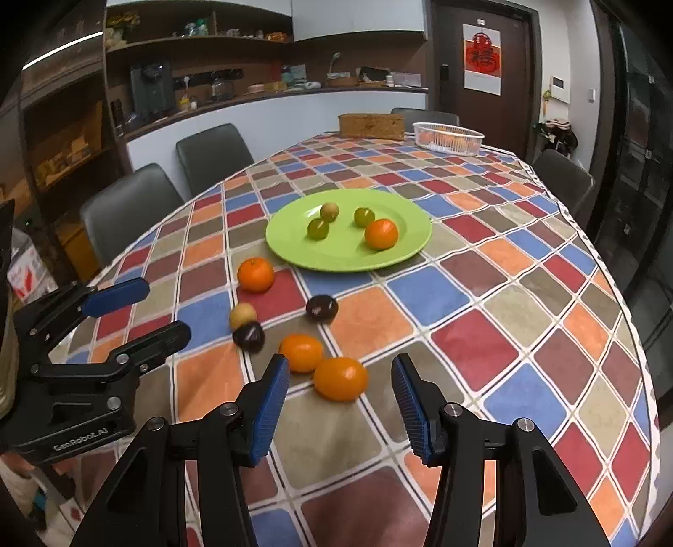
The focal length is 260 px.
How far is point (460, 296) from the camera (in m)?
0.251
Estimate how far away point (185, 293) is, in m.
0.280
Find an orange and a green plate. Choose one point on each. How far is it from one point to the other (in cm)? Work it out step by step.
Orange: pixel (340, 378), depth ≈ 16.8 cm
Green plate: pixel (342, 251), depth ≈ 30.9 cm
Gap across the image ≈ 10.5 cm
Depth gap = 30.9 - 16.8 = 14.1 cm
Straight-line distance = √(gap across the image² + depth gap²) = √(10.5² + 14.1²) = 17.6 cm
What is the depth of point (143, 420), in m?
0.159
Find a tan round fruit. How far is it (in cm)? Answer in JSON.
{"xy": [244, 314], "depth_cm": 22.2}
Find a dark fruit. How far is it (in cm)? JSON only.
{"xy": [248, 337], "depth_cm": 20.6}
